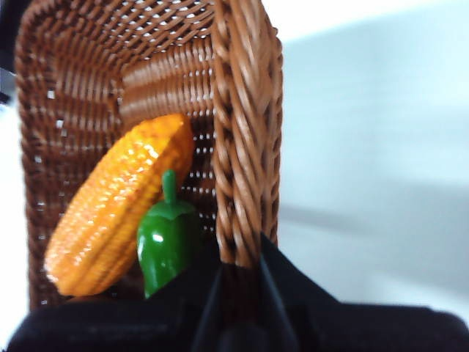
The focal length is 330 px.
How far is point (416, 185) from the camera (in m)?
0.230
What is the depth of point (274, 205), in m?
0.140
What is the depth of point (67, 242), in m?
0.177
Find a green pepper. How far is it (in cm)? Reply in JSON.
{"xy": [167, 238], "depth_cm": 15.3}
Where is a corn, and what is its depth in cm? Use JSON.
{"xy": [117, 210], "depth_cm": 16.8}
